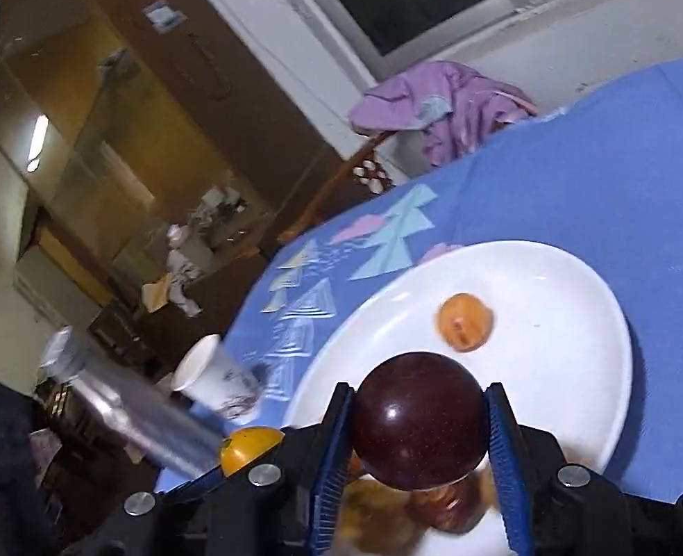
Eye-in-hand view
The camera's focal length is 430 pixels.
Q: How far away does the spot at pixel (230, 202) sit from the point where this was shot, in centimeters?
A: 164.8 cm
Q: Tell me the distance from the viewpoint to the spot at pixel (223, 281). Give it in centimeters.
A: 130.5 cm
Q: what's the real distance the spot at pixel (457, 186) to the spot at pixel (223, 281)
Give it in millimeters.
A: 993 mm
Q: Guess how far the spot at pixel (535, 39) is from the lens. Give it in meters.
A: 0.973 m
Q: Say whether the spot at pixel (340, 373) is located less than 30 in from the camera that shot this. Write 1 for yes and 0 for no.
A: 1
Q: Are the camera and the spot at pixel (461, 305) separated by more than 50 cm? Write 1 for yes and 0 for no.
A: 0
